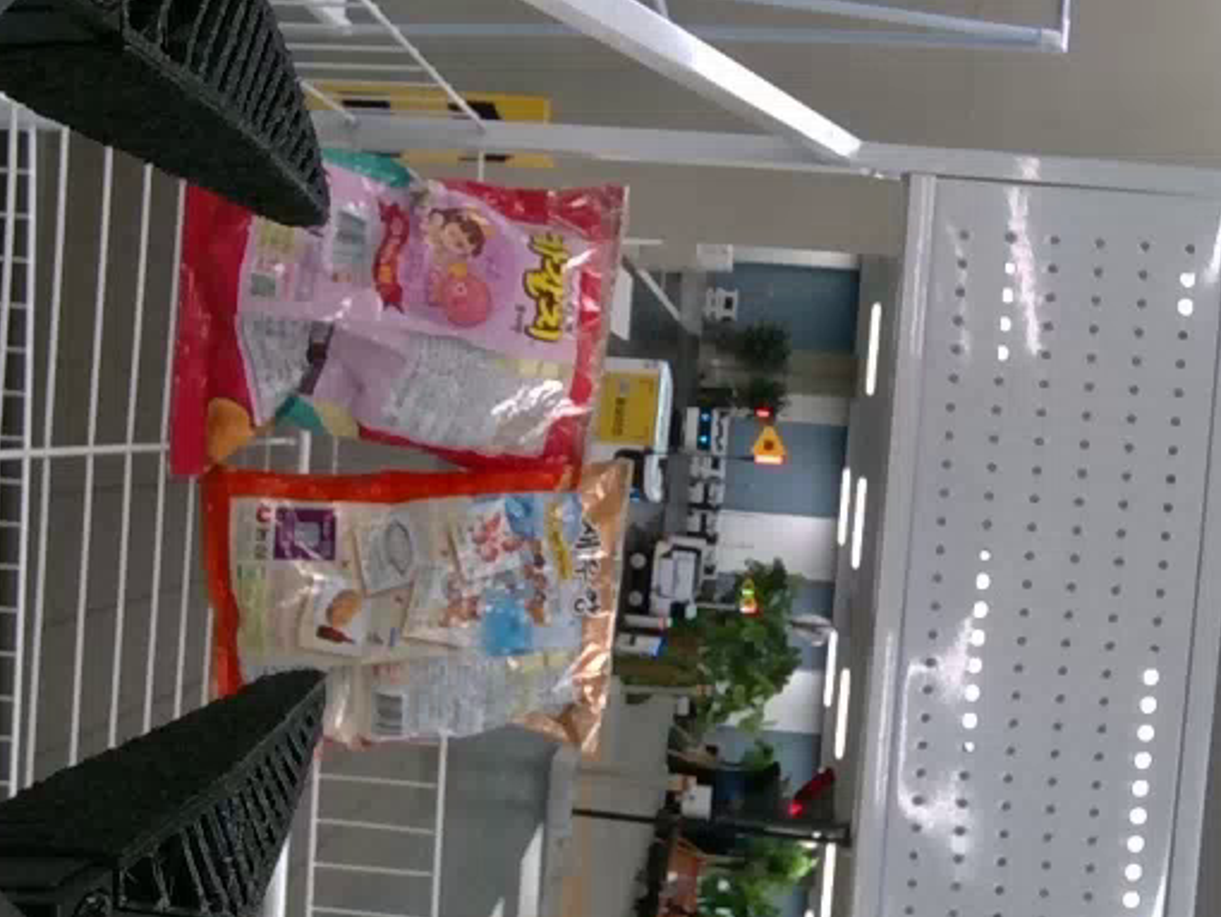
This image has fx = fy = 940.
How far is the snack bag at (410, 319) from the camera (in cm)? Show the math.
True size ≈ 21.0 cm
Edges: (181, 310), (604, 327)
Size in pixels = sqrt((604 - 181)^2 + (327 - 310)^2) = 423 px
Distance from the camera = focal length * true size / size in pixels = 940 * 21.0 / 423 = 46.7 cm
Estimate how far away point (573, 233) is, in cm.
51.8
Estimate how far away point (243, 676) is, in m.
0.469
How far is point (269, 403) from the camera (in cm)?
43.8
